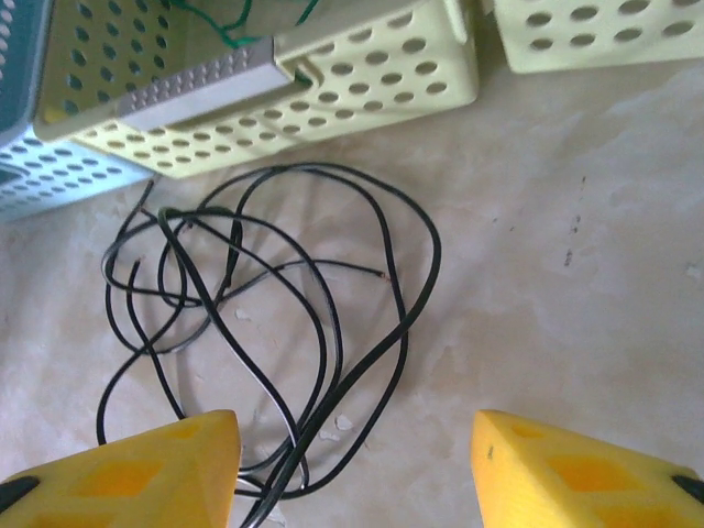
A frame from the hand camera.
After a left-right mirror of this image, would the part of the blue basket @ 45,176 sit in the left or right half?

Right.

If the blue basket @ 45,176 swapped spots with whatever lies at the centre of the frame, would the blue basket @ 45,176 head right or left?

Right.

